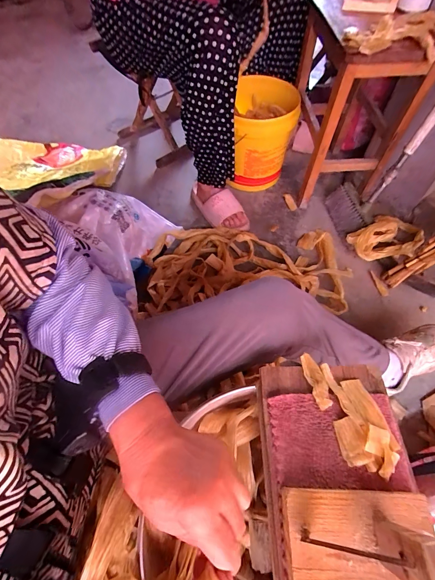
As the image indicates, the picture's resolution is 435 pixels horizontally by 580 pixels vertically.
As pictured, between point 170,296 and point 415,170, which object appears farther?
point 415,170

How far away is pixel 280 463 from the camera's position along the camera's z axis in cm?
30.5

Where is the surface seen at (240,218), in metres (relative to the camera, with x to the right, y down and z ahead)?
(0.070, -0.220, 0.910)

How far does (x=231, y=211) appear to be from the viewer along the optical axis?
0.898m

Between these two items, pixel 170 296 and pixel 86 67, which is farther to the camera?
pixel 86 67

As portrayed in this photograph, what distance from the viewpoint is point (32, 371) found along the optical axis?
0.937ft

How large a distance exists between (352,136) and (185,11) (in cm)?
71.7

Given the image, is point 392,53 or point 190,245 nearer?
point 392,53

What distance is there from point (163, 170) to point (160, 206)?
6.82 inches

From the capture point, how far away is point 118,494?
12.63 inches

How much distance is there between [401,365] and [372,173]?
0.614 metres

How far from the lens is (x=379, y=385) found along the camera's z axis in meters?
0.359

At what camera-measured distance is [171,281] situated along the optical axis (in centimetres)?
77.8

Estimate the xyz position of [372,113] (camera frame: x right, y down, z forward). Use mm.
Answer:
(482, -546, 925)

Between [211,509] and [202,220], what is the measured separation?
84.0cm

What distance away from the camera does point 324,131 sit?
0.776 metres

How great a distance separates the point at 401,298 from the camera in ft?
2.571

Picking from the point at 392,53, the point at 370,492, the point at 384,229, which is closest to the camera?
the point at 370,492

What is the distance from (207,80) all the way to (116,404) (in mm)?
685

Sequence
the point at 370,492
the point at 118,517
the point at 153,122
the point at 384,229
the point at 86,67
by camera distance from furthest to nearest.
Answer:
1. the point at 86,67
2. the point at 153,122
3. the point at 384,229
4. the point at 118,517
5. the point at 370,492

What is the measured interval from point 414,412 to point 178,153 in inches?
42.06

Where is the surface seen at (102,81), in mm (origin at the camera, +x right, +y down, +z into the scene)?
(-533, -958, 1382)

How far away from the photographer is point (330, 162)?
2.761 ft
